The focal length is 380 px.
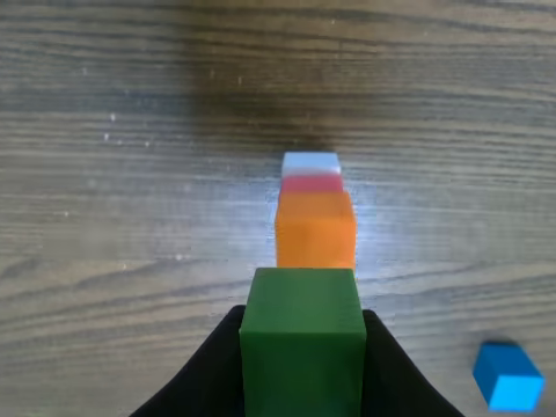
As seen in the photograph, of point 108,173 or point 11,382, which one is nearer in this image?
point 108,173

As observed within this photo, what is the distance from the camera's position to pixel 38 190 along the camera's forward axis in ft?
0.683

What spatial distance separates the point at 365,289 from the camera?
0.710 ft

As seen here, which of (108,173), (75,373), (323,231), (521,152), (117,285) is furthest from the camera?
(75,373)

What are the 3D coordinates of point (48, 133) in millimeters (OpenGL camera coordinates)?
(-115, 37, -196)

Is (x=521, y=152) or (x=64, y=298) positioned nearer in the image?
(x=521, y=152)

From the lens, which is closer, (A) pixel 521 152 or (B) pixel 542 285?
(A) pixel 521 152

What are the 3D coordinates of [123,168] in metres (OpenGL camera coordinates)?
(-0.079, 0.021, -0.200)

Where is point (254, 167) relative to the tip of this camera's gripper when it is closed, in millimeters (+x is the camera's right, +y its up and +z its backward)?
(-18, 52, -96)

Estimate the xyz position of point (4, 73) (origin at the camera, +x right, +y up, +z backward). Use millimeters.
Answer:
(-130, 64, -187)

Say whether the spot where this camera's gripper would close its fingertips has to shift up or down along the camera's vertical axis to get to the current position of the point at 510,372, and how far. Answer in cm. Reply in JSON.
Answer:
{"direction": "down", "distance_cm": 6.2}

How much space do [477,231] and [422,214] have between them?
0.032 metres

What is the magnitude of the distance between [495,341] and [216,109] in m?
0.212

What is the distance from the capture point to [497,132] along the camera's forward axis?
178mm

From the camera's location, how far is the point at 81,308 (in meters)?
0.236

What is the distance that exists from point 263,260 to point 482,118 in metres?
0.134

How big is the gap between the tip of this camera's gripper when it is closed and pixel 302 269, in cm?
1.6

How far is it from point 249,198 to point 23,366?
7.73 inches

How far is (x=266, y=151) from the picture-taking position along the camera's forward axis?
19.1 cm

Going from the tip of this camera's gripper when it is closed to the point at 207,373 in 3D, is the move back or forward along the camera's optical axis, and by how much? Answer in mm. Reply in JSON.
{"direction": "back", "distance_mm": 28}

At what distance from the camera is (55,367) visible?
0.256 m

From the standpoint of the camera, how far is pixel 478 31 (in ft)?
0.536

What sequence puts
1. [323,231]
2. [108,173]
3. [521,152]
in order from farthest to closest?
[108,173], [521,152], [323,231]

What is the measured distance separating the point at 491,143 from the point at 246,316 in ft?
0.512

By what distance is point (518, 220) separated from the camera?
19.4cm

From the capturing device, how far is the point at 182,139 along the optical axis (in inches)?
7.56

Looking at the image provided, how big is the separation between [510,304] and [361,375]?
17.4 cm
